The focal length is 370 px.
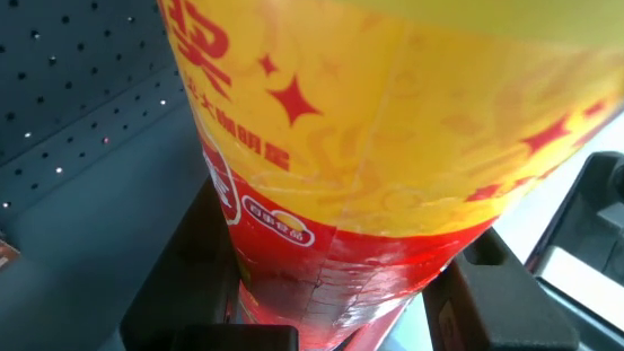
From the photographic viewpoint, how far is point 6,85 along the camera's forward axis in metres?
0.267

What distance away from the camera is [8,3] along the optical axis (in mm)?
242

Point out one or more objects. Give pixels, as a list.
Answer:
- chip can (386, 166)

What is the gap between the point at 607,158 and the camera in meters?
0.501

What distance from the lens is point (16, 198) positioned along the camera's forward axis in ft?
1.051

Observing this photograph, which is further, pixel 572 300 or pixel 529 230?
pixel 529 230

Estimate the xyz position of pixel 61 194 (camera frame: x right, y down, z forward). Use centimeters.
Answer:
(-24.0, 1.8, 34.4)

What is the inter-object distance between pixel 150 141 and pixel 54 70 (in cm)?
11.4

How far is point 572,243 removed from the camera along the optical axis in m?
0.449

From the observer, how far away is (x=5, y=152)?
29.3 centimetres

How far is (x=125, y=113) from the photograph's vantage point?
0.364 meters

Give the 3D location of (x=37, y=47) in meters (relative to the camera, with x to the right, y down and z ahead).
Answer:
(-0.209, -0.097, 0.270)

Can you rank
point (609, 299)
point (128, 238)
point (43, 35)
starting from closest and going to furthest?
point (43, 35), point (128, 238), point (609, 299)

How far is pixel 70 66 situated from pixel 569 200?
1.891ft

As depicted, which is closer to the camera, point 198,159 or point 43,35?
point 43,35

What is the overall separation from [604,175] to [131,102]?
1.884 feet

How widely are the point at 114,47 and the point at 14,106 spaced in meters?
0.092

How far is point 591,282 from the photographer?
41.4 cm
